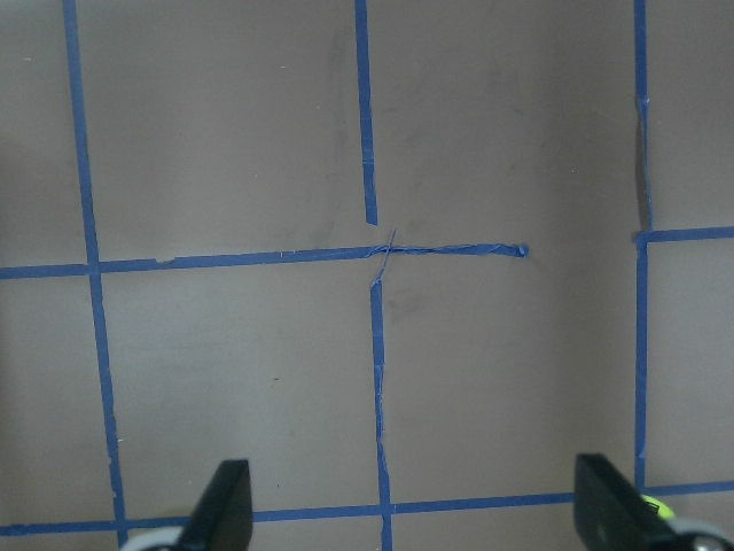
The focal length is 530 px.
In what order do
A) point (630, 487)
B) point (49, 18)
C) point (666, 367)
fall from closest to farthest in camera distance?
1. point (630, 487)
2. point (49, 18)
3. point (666, 367)

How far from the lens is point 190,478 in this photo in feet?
1.622

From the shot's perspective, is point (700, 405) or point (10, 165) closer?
point (10, 165)

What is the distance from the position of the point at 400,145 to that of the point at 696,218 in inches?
10.72

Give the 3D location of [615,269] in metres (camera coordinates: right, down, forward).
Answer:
(0.221, -0.006, 0.479)

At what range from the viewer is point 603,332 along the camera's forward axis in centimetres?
48.5

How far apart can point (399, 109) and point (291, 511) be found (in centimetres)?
37.8

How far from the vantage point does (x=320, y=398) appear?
19.19 inches

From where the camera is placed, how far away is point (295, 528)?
0.501 meters

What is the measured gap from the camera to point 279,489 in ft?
1.629

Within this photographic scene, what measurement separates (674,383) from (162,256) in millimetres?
480

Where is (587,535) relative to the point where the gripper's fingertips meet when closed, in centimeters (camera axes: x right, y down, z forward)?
(4.5, 0.9, -2.3)

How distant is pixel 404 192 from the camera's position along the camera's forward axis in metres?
0.468

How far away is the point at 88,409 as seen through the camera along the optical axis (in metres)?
0.486

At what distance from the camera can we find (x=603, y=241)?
18.73 inches

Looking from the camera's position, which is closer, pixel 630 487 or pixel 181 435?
pixel 630 487

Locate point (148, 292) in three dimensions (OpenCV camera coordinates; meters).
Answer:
(-0.196, 0.015, 0.473)

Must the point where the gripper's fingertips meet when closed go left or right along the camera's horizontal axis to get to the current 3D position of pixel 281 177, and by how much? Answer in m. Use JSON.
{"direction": "left", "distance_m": 0.088}

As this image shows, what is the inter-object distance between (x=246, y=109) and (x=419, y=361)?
268 millimetres

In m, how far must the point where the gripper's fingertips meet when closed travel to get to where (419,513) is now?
0.382

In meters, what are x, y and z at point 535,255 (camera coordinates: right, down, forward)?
(0.148, -0.018, 0.476)

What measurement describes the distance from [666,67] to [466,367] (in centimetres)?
31.5

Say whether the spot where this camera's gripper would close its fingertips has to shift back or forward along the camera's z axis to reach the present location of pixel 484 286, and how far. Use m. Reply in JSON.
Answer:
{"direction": "forward", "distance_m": 0.318}

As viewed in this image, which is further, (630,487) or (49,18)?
(49,18)

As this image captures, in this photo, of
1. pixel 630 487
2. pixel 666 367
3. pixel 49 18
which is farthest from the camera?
pixel 666 367

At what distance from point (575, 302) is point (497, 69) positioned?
0.216 metres

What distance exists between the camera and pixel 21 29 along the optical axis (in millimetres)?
445
